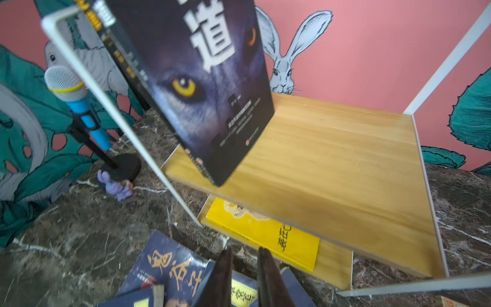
Tell me: which way should the gripper move sideways to avoid the yellow book at pixel 292,245, left or right?
Left
Should the gripper go up or down in the frame to approach the black wolf-cover book at pixel 198,62?
Up
Relative to the black wolf-cover book at pixel 198,62, is the gripper positioned on the left or the right in this image?
Right
camera frame: the location of the yellow label at pixel 244,294 relative to the yellow book at pixel 292,245, as left/right, up/down, forward/back distances?
8.3 centimetres left / 7.3 centimetres down / 1.0 centimetres back
Advancing 20 centimetres: do the gripper fingertips pass the black wolf-cover book at pixel 198,62? True or false?
True
